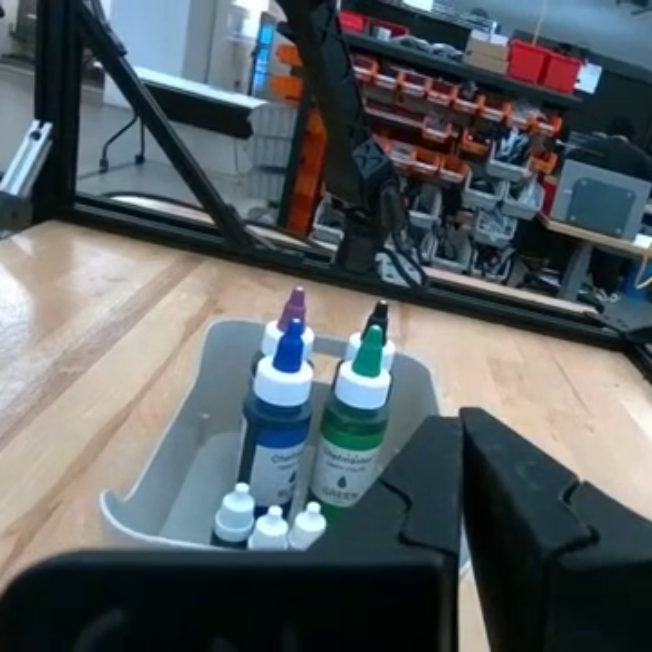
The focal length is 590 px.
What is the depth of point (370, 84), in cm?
214.7
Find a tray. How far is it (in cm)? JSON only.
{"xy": [163, 517], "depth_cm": 29.7}
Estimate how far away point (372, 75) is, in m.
2.13
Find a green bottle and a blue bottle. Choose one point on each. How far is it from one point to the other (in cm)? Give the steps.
Green bottle: at (355, 415), depth ≈ 29.4 cm
Blue bottle: at (276, 408), depth ≈ 28.1 cm
Offset in the image plane ≈ 3.7 cm
Depth offset = 29.4 − 28.1 = 1.3 cm
Straight-line distance = √(offset in the image plane² + depth offset²) = √(3.7² + 1.3²) = 3.9 cm
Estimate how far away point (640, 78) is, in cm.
394.4
